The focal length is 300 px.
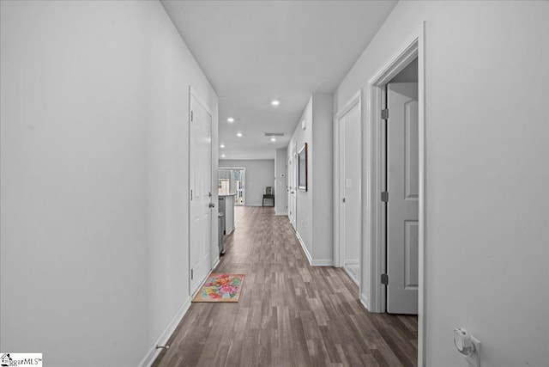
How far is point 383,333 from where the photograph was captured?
7.59 feet

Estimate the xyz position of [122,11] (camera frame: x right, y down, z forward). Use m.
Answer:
(-0.81, -0.92, 1.57)

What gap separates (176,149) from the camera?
2490mm

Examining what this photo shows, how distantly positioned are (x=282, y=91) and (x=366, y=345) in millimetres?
3420

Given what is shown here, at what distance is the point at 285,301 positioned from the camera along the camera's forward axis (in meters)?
2.95

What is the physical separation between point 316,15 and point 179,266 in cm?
237

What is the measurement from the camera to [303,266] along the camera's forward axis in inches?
166

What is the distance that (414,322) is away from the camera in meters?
2.50

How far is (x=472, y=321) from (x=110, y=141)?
1937mm

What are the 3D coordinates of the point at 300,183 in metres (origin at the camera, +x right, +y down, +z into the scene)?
(0.55, 0.00, 6.16)

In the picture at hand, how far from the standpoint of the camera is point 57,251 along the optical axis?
114cm

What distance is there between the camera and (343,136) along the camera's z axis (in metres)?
4.04

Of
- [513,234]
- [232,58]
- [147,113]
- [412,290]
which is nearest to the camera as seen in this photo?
[513,234]

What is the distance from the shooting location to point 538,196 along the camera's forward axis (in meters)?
1.05

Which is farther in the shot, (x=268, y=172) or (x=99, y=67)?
(x=268, y=172)

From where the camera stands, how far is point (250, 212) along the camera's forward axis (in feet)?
38.8

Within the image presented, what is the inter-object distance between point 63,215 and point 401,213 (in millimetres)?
2475

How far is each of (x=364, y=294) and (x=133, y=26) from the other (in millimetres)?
2878

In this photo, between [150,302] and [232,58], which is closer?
[150,302]

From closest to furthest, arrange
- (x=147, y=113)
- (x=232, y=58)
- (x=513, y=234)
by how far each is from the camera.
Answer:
1. (x=513, y=234)
2. (x=147, y=113)
3. (x=232, y=58)

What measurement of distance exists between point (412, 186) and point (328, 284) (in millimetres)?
1547

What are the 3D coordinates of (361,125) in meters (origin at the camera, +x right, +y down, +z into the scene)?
(0.86, -0.58, 2.93)
